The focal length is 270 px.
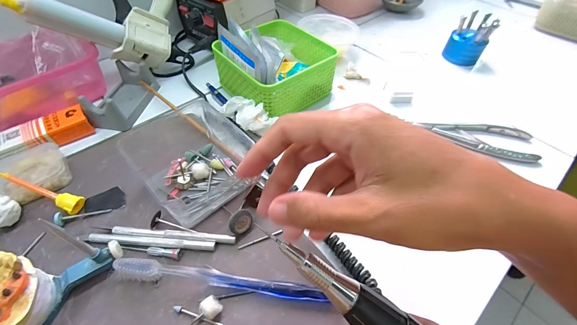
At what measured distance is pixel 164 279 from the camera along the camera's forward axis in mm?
232

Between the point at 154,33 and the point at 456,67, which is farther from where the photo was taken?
the point at 456,67

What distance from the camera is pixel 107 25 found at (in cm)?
34.4

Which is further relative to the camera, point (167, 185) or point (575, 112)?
point (575, 112)

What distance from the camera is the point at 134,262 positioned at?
0.733 feet

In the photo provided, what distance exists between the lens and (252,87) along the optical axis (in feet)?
1.063

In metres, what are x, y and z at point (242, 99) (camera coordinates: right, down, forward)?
(-0.057, -0.078, 0.330)

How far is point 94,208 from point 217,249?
0.136 meters

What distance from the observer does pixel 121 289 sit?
22.5cm

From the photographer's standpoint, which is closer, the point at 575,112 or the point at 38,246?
the point at 38,246

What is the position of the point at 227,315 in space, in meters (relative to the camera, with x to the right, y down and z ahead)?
(-0.050, 0.124, 0.216)

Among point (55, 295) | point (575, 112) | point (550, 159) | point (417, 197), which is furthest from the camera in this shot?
point (575, 112)

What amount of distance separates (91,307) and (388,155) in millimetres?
258

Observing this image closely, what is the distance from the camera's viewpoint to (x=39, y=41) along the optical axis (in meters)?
0.359

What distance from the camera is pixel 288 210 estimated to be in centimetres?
14.4

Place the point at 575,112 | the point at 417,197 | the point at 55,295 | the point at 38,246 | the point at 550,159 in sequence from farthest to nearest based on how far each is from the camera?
the point at 575,112 → the point at 550,159 → the point at 38,246 → the point at 55,295 → the point at 417,197

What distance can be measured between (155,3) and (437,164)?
0.445m

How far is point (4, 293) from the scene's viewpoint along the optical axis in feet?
0.570

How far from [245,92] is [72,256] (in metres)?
0.249

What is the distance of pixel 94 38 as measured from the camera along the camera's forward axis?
34.3cm

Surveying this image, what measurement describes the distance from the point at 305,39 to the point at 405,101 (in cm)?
17.2

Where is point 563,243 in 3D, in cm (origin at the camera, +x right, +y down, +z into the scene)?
(11.6, 3.4, 11.3)

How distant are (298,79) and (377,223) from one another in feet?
0.805
